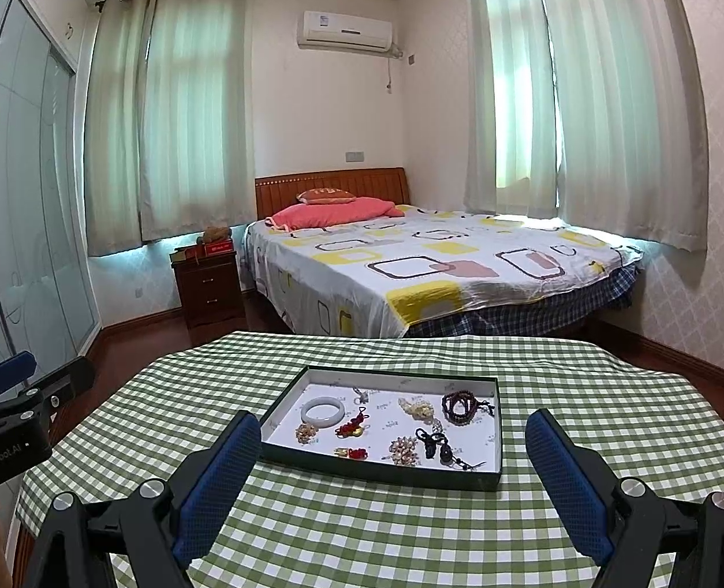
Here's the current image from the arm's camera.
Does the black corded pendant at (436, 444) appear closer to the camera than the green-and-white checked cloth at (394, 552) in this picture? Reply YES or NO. NO
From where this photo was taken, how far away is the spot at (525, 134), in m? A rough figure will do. 1.84 meters
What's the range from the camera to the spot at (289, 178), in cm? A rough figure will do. 273 centimeters
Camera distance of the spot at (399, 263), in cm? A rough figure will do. 115 centimeters
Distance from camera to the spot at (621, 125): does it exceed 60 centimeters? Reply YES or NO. YES
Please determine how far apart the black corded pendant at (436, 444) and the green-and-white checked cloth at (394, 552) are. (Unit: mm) 179 millimeters
